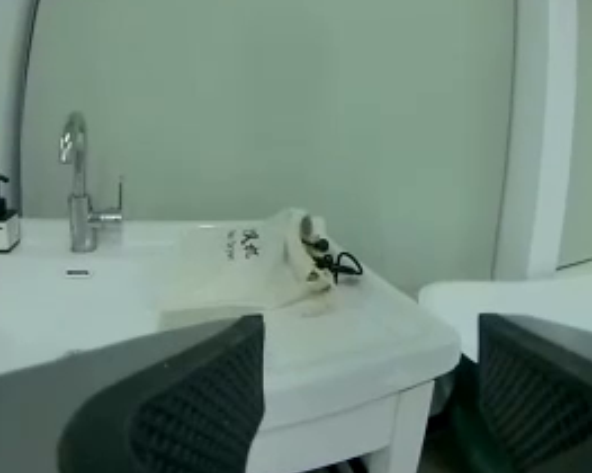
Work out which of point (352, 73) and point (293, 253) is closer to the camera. point (293, 253)
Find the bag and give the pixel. (264, 244)
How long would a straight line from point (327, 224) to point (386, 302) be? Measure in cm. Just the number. 51
